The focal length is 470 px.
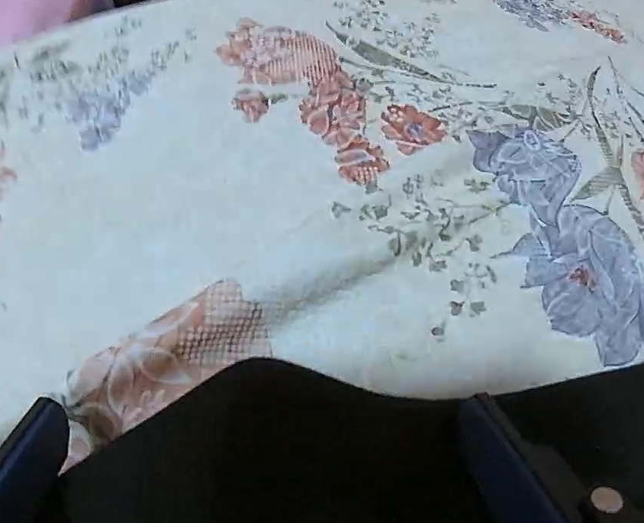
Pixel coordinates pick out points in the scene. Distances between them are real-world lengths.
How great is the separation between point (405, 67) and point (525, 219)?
0.10 meters

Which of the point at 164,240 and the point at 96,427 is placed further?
the point at 164,240

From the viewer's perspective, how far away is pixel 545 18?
0.26 meters

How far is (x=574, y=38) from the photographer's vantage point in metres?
0.25

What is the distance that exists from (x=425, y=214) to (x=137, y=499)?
13.0 centimetres

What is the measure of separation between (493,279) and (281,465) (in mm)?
95

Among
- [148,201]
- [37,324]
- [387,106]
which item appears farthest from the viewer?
[387,106]

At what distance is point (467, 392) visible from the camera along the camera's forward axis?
137 mm

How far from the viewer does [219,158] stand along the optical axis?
0.18m

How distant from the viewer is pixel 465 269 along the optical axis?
0.16 m

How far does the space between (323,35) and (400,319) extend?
15.8 cm

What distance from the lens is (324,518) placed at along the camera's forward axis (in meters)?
0.10

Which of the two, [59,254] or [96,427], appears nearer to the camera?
[96,427]

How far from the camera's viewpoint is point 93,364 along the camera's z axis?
4.97 inches

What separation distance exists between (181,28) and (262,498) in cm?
23.5

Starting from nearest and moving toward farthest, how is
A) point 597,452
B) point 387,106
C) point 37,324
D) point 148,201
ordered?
point 597,452 < point 37,324 < point 148,201 < point 387,106

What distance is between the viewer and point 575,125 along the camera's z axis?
20.1 cm

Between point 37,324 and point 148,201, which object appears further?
point 148,201

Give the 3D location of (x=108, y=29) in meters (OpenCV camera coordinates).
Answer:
(-0.121, -0.139, 0.235)

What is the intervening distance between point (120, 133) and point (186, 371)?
113mm

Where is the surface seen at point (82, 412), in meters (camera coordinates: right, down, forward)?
(-0.068, 0.043, 0.117)

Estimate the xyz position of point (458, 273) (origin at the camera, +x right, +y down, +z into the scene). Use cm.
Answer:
(4.7, 0.4, 15.7)

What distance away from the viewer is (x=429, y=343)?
14.5cm
